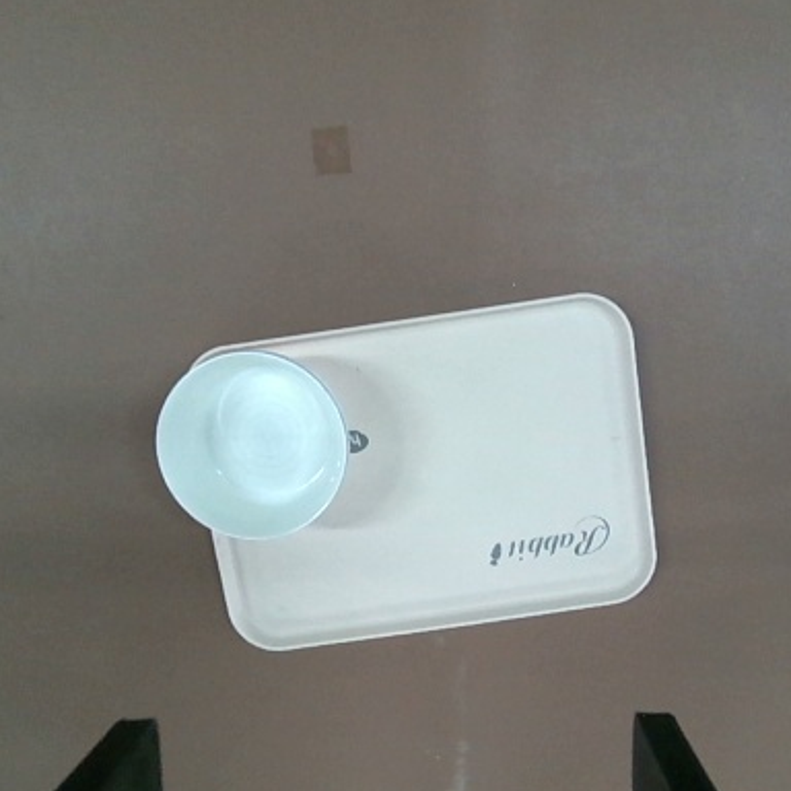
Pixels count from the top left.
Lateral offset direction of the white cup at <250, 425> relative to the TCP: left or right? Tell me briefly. The white cup at <250, 425>? left.
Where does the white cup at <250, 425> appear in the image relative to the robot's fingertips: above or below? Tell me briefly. In the image, the white cup at <250, 425> is above the robot's fingertips.
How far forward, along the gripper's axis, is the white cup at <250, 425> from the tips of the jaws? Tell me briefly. 14.8 inches in the pointing direction.
